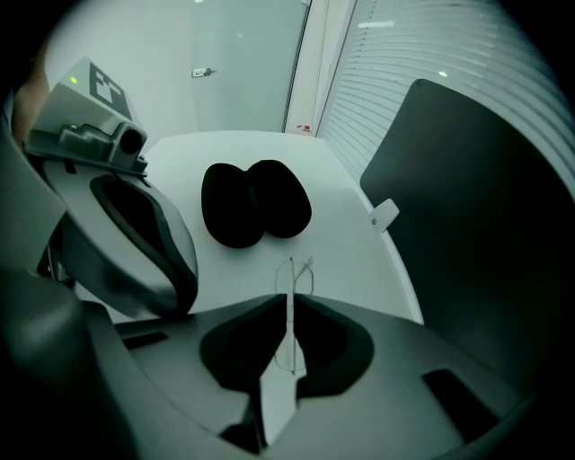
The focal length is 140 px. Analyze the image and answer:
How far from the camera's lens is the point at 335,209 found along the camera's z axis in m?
0.233

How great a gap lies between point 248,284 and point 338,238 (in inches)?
5.59

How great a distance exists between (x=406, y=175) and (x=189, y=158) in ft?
1.422

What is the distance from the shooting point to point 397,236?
18.6 centimetres

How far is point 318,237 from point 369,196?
0.145m

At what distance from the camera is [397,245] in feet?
0.609

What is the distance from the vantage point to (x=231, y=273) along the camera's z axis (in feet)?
0.495

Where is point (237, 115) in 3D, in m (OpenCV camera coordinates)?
(-0.430, -0.976, 0.924)

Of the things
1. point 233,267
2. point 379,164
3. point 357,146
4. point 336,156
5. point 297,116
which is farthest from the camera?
point 297,116

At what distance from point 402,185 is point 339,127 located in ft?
1.046

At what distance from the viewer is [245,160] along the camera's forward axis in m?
0.281

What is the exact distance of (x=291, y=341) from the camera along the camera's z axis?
0.392 ft

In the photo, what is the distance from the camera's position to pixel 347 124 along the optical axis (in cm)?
32.0

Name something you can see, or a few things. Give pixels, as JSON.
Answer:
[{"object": "thin wire-framed glasses", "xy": [293, 273]}]

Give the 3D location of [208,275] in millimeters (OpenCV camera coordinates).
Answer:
(-95, 56, 145)

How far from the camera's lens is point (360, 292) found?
6.17 inches

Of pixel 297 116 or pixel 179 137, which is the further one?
pixel 297 116

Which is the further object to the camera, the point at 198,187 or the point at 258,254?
the point at 198,187
